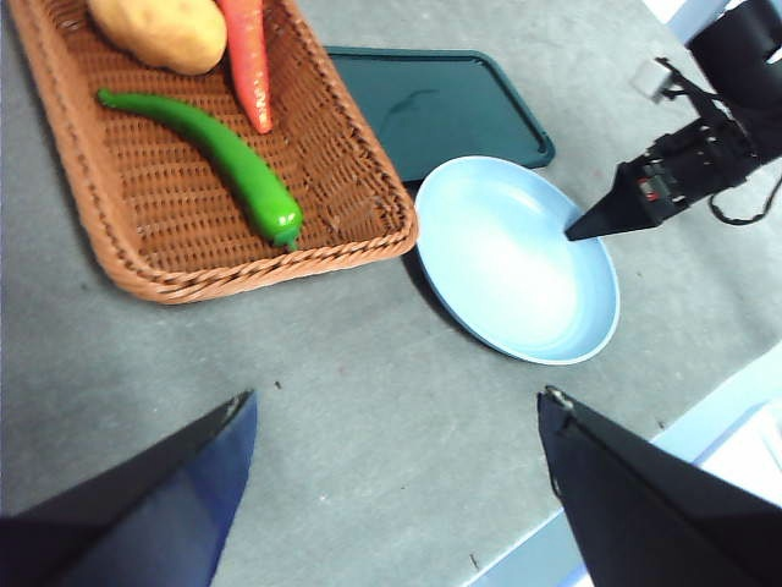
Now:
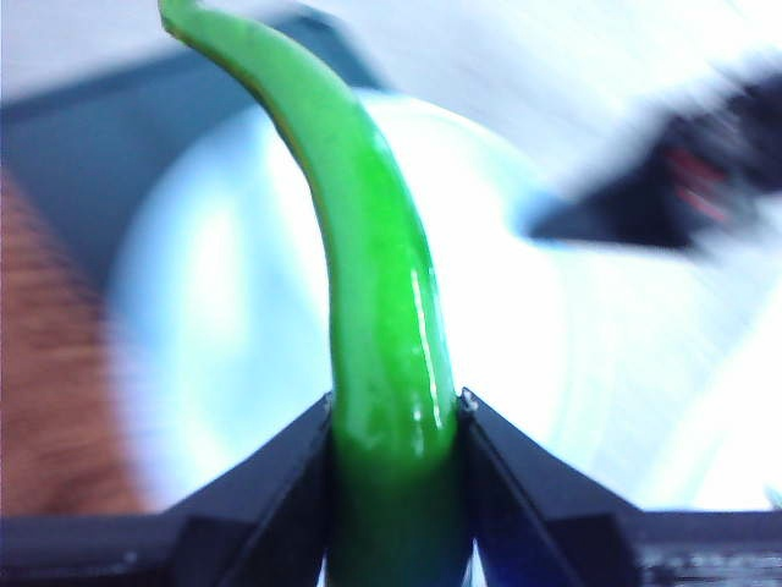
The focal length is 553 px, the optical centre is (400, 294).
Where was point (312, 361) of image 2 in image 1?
[485, 240]
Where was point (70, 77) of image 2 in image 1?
[361, 50]
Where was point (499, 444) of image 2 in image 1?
on the gripper
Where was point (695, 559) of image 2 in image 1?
on the gripper
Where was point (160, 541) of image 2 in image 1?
on the gripper
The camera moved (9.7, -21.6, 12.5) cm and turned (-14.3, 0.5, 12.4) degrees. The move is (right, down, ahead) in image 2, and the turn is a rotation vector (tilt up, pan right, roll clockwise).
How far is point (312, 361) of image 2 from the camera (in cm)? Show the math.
Same point in image 1: (485, 240)
Lens distortion: small
With the camera's turn undone = (485, 240) rotated by (14.3, -0.5, -12.4) degrees = (455, 77)
Disparity in y = 77 − 361 = -284 px
Pixels from centre = 77 − 294 = -217 px
Depth = (focal length × move down − pixels from centre × move ahead) ÷ disparity = (553 × (-21.6) − (-217) × 12.5) ÷ (-284) = (-11944.8 − (-2712.5)) ÷ (-284) = -9232.3 ÷ (-284) = 32.5 cm
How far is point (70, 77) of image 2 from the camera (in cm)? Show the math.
Same point in image 1: (361, 50)
Lens distortion: small
With the camera's turn undone = (361, 50) rotated by (14.3, -0.5, -12.4) degrees = (273, -121)
Disparity in x = 273 − 70 = 203 px
Pixels from centre = 273 − 400 = -127 px
Depth = (focal length × move right − pixels from centre × move ahead) ÷ disparity = (553 × 9.7 − (-127) × 12.5) ÷ 203 = (5364.1 − (-1587.5)) ÷ 203 = 6951.6 ÷ 203 = 34.2 cm
